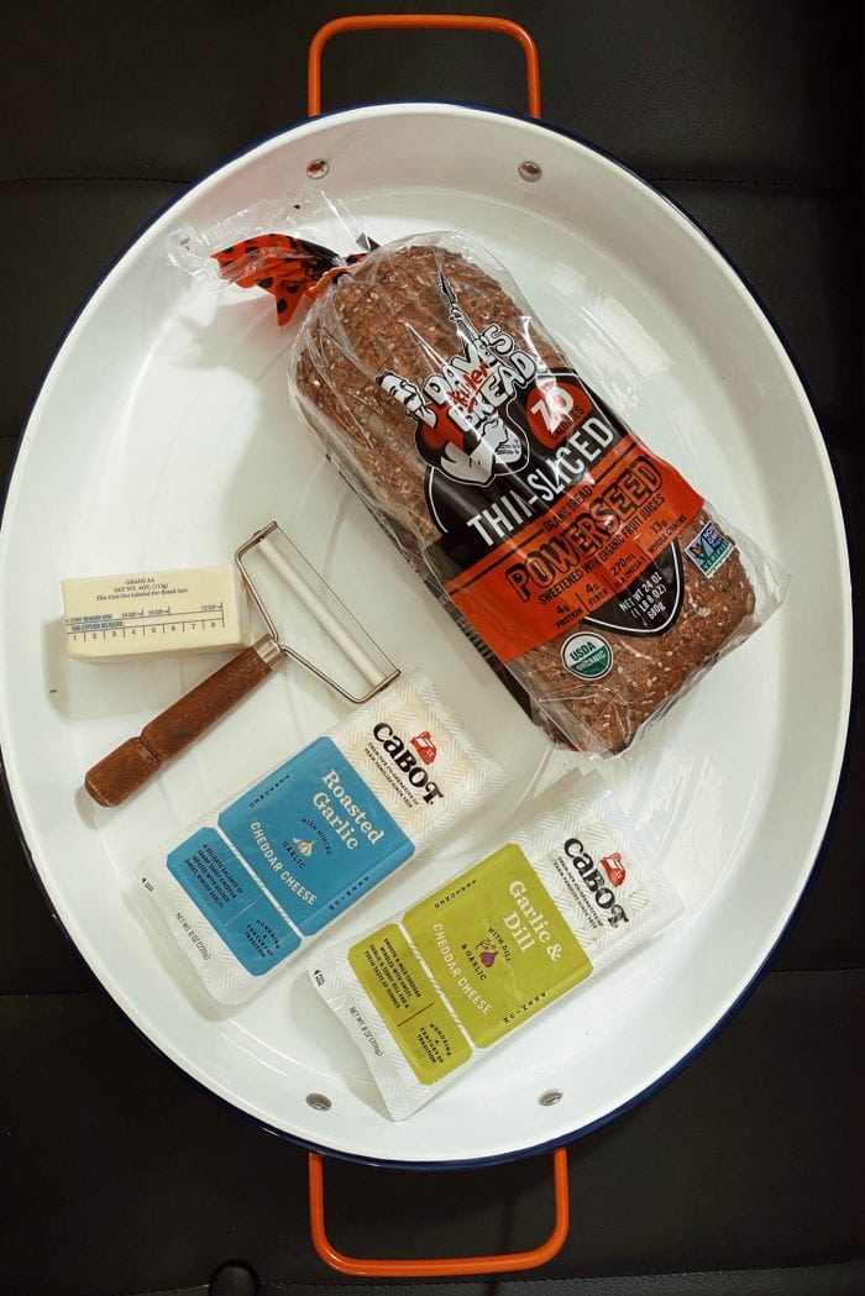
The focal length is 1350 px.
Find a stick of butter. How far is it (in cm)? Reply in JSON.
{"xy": [155, 613], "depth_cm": 81.3}
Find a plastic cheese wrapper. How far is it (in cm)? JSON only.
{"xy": [494, 946], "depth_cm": 82.8}
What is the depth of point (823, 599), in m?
0.843
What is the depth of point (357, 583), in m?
0.856
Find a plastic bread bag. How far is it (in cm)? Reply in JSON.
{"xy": [513, 482], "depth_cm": 75.7}
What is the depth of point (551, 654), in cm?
77.6
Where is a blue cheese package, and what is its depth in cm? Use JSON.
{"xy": [315, 835], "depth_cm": 82.5}
